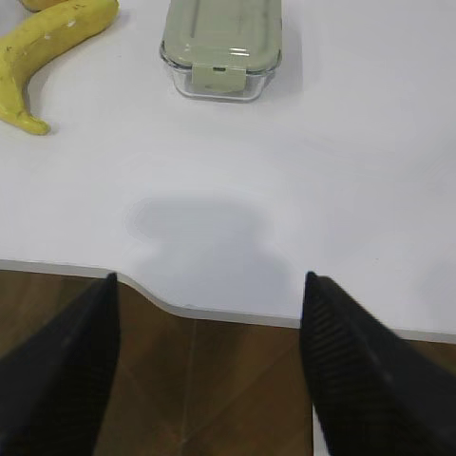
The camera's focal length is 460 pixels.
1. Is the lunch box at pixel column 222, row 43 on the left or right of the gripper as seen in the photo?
Right
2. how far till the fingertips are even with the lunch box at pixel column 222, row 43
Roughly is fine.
13 in
